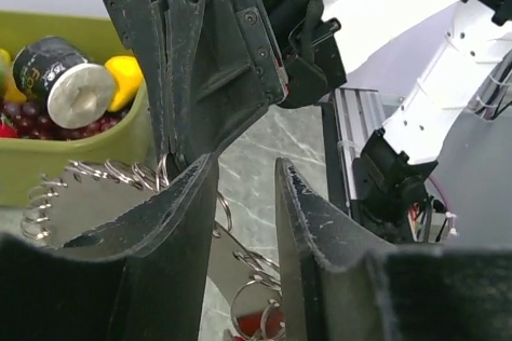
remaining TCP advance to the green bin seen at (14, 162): 18.1 centimeters
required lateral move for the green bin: left
